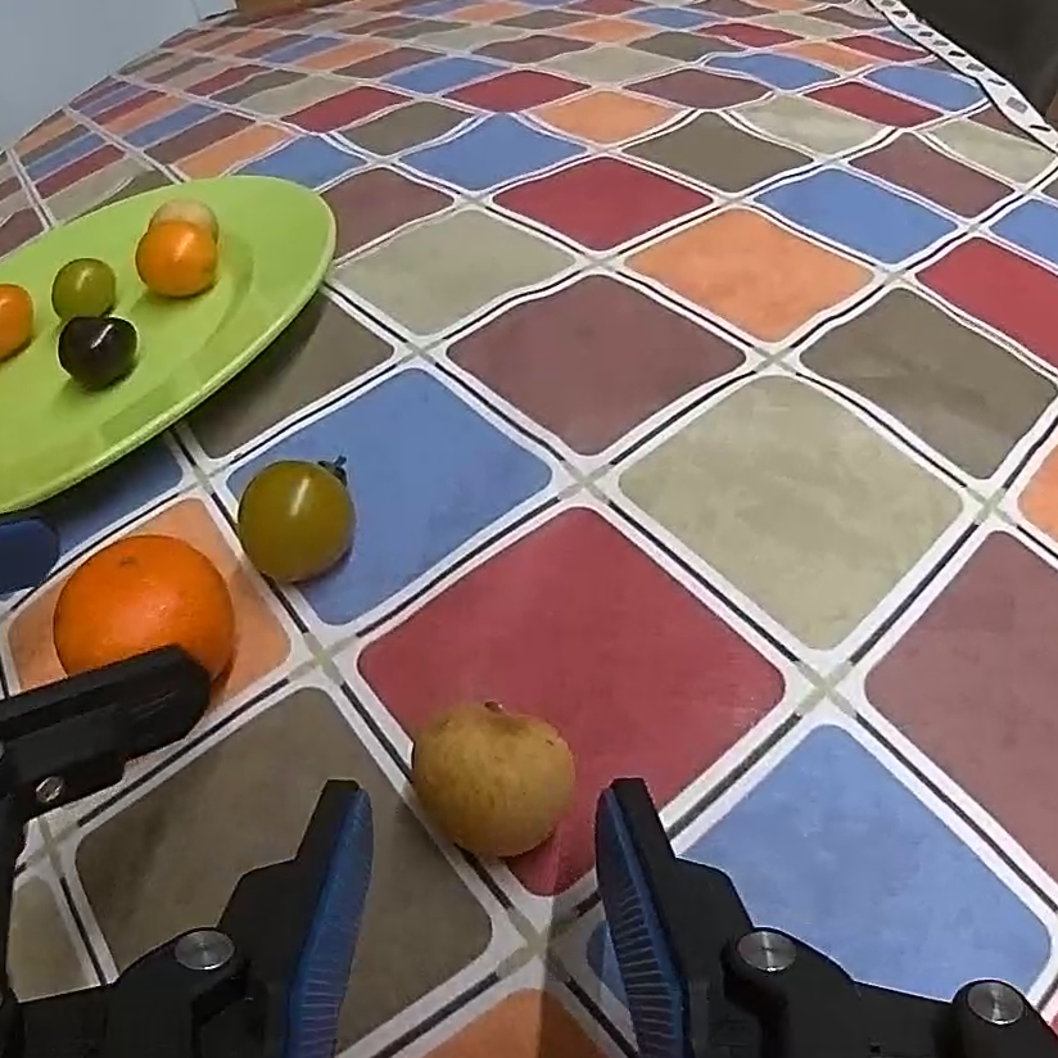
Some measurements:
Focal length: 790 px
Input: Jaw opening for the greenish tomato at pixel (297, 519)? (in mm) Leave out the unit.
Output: 28
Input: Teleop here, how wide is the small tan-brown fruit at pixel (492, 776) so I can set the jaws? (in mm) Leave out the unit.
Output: 28
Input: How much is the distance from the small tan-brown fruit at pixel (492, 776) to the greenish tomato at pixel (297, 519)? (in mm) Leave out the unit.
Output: 77
